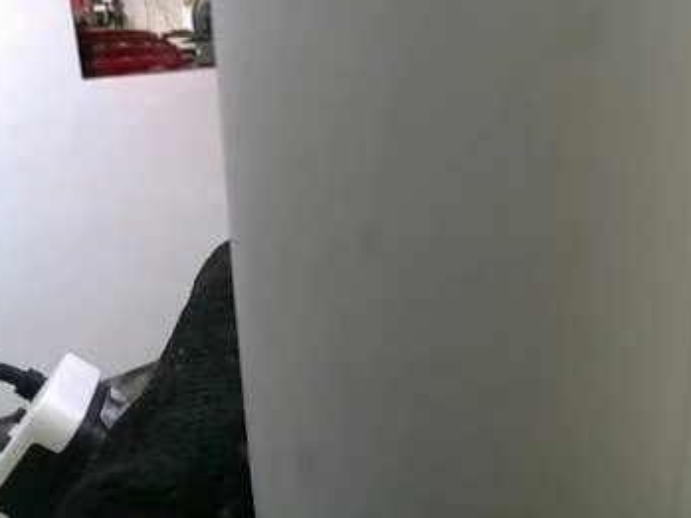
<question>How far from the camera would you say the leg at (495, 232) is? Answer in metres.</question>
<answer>0.056 metres.</answer>
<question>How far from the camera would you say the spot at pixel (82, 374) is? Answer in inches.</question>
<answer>9.3 inches.</answer>
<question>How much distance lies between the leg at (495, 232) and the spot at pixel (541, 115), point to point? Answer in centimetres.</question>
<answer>0.9 centimetres.</answer>
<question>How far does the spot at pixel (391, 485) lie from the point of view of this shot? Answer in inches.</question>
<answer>2.3 inches.</answer>
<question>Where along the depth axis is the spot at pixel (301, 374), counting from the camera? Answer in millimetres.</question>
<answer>62 millimetres.</answer>
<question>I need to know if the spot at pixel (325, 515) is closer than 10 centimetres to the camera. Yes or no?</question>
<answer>Yes.</answer>
